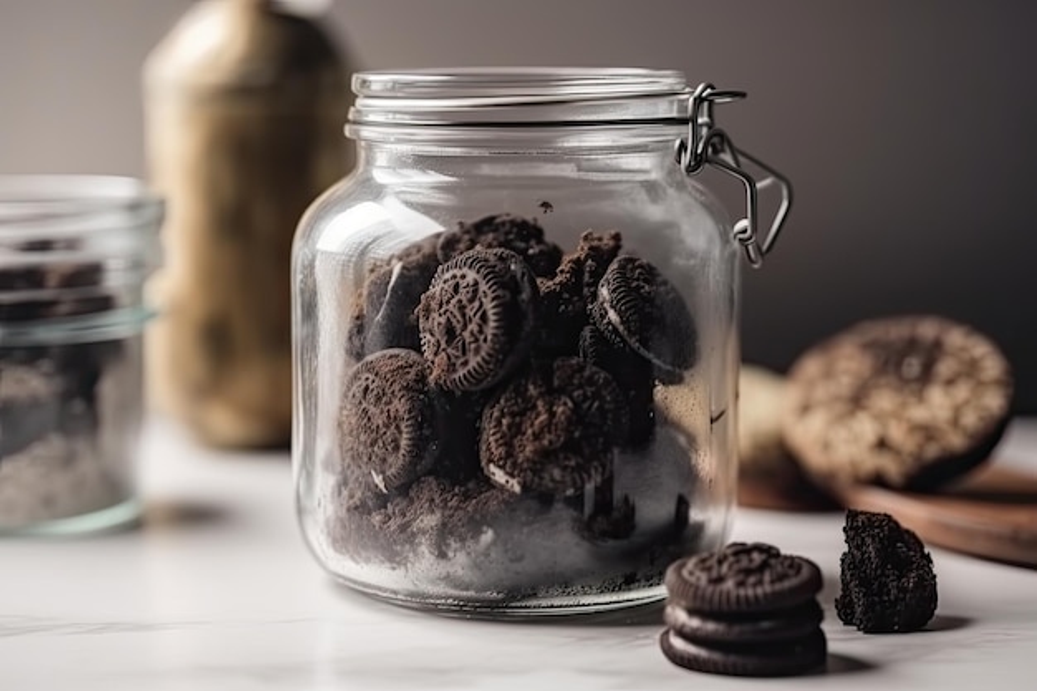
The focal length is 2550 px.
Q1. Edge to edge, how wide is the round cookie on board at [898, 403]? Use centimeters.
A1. That'd be about 8.6cm.

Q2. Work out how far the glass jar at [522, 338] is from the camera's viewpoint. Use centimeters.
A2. Estimated at 74.6cm.

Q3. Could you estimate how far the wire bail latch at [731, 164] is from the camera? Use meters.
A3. Close to 0.824m.

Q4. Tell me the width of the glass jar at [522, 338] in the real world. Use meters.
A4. roughly 0.136m

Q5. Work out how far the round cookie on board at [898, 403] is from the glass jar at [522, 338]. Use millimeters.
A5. Straight line: 238mm.

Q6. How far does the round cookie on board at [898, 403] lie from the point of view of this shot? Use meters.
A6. 0.938m from the camera.

